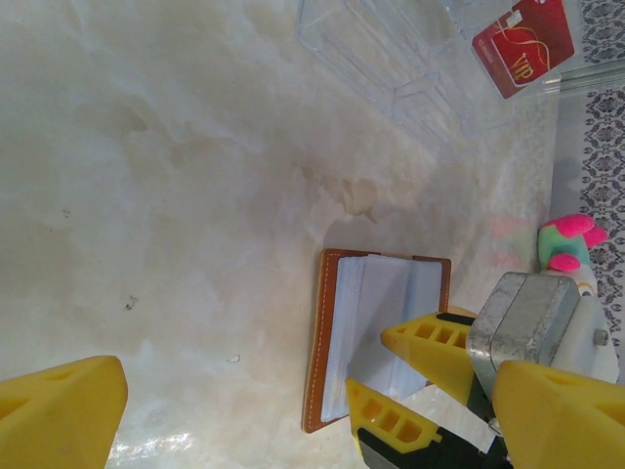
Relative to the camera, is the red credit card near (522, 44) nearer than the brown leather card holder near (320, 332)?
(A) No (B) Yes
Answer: A
